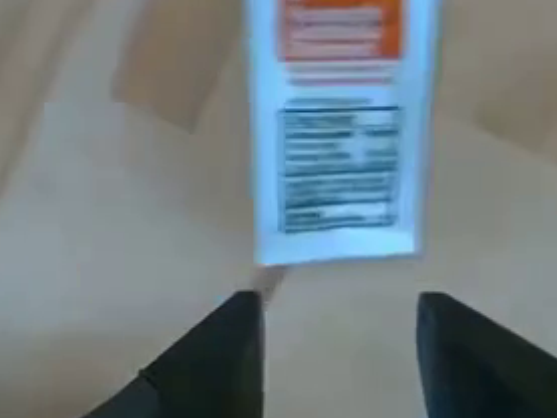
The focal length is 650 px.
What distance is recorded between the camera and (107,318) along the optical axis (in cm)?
13.2

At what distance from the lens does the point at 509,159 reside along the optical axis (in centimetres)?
11.9

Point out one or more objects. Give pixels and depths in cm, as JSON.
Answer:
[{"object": "orange label", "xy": [342, 19], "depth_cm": 10.8}]

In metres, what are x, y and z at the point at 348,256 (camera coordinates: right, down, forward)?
(0.014, 0.009, 0.126)

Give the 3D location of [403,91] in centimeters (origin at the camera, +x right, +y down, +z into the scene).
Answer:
(2.2, -2.0, 11.3)

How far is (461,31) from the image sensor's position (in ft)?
0.358

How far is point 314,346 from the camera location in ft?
0.444

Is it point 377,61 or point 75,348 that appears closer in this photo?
point 377,61

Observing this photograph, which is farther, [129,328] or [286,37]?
[129,328]

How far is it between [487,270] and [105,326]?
0.078 metres

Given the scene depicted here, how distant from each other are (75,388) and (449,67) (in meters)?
0.100

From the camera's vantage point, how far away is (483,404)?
0.258 ft

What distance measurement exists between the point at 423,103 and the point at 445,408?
52 millimetres

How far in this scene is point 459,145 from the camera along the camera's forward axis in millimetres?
118

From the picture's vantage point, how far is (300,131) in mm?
116

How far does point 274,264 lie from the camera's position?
12.6cm
